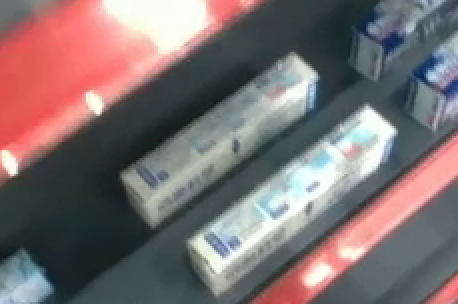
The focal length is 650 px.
Depth estimate for the long white toothpaste box at x=343, y=159, please. Reply in plain English. -> In camera coordinates, the long white toothpaste box at x=343, y=159 has a depth of 60.5 cm.
the long white toothpaste box at x=343, y=159, width
Reply in plain English. -> Measured across, the long white toothpaste box at x=343, y=159 comes to 5.3 cm.
Give the true size of the long white toothpaste box at x=343, y=159 along its longest axis. Reply in plain English. -> Measured along its longest side, the long white toothpaste box at x=343, y=159 is about 23.1 cm.
